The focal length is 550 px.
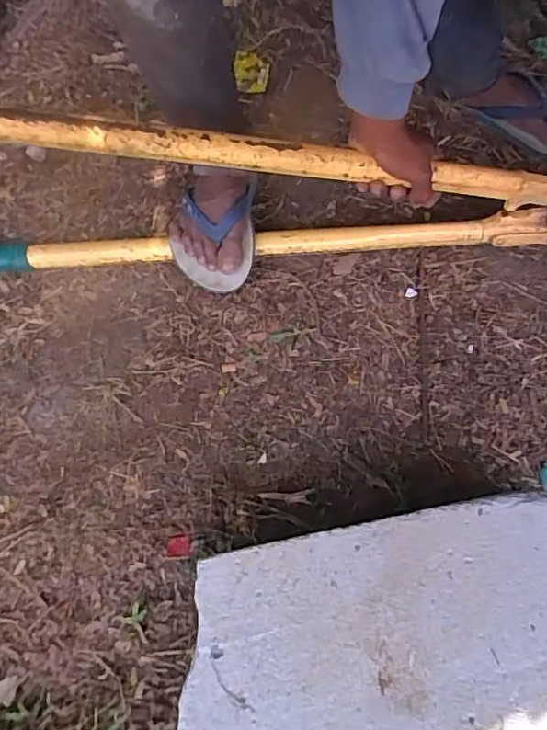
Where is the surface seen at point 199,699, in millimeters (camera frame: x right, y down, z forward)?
(-55, 257, 452)

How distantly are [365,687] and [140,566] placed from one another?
0.252 meters

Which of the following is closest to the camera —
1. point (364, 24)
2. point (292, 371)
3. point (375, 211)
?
point (364, 24)

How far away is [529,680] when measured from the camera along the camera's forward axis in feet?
1.482

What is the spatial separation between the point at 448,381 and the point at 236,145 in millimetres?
372

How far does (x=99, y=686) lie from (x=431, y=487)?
37.7cm

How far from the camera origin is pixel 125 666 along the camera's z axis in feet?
1.810

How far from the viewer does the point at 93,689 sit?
1.781ft

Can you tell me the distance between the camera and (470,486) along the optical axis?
0.610 metres

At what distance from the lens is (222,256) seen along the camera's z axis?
67.7 centimetres

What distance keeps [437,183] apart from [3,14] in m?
0.815

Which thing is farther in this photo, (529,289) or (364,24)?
(529,289)

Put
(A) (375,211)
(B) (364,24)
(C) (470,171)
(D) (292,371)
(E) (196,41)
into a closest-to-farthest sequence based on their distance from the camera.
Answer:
1. (B) (364,24)
2. (E) (196,41)
3. (C) (470,171)
4. (D) (292,371)
5. (A) (375,211)

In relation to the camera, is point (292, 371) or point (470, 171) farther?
point (292, 371)

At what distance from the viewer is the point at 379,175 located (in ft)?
1.819

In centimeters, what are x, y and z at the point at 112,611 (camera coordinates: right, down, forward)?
(-15.5, 24.0, 57.2)

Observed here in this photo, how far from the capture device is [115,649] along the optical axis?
55.8 centimetres

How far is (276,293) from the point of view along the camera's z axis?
717 millimetres

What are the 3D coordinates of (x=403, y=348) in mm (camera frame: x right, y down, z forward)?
(166, -23, 687)

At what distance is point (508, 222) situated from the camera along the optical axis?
0.659 m

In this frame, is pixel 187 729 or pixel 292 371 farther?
pixel 292 371

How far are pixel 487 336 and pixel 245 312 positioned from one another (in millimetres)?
311

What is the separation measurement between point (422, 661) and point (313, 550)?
12.2 cm
